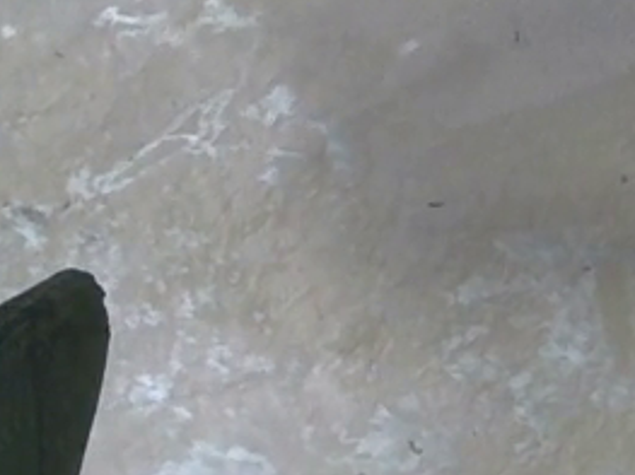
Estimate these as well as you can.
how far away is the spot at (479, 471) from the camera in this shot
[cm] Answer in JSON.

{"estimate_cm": 20.0}

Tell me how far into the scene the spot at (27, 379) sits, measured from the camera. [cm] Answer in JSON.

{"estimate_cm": 12.4}

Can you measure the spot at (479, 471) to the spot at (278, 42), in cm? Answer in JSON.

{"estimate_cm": 8.9}

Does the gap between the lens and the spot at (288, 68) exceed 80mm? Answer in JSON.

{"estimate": true}

